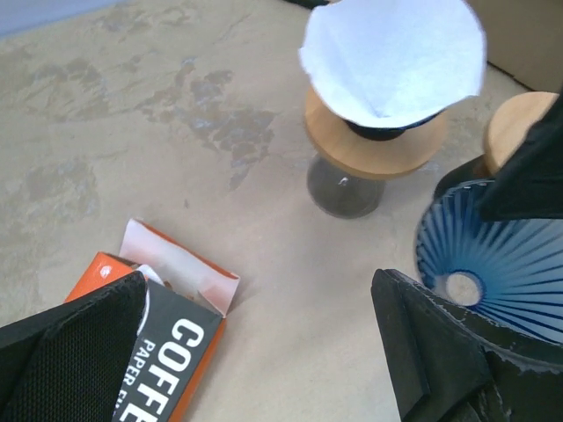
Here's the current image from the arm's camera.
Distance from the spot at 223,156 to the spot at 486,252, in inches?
Roughly 12.2 inches

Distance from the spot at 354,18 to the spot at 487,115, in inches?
Roughly 13.6 inches

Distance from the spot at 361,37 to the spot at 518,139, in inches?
Roughly 6.8 inches

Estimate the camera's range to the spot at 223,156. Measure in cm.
Roughly 45.4 centimetres

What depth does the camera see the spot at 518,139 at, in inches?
Roughly 12.3 inches

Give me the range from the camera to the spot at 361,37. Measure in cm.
Roughly 23.9 centimetres

